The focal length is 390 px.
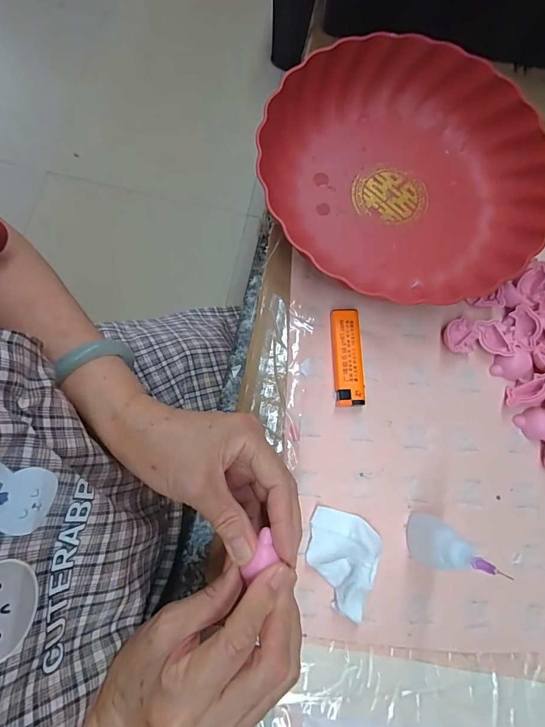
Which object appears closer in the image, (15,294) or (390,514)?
(15,294)

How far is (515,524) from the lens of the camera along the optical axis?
314 mm

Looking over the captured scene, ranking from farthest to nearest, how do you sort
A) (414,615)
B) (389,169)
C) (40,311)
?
(389,169)
(414,615)
(40,311)

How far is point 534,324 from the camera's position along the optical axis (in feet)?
1.096

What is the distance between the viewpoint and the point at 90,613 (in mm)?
223

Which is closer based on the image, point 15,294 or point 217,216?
point 15,294

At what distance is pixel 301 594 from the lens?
292 mm

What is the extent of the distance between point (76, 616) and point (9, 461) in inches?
3.93

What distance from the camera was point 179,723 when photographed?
18.2 centimetres

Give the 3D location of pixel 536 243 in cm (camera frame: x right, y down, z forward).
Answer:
(21.1, -9.6, 31.5)

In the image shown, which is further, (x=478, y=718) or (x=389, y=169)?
(x=389, y=169)

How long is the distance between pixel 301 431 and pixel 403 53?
35.9 centimetres

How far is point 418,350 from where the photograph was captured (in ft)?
1.118

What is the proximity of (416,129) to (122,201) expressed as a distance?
110.5 centimetres

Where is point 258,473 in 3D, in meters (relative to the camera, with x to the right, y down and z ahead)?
(-0.008, 0.068, 0.240)

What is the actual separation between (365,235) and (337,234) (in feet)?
0.085

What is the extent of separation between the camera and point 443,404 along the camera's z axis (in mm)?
329

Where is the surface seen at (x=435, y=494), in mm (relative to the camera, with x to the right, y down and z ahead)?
(131, 104, 313)

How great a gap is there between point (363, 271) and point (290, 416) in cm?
14.2

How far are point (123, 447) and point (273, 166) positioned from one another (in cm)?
26.6

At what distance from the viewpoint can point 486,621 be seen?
0.296 metres

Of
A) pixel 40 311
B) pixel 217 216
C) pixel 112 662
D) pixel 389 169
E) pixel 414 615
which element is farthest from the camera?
pixel 217 216

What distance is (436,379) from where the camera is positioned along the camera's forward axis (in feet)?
1.099
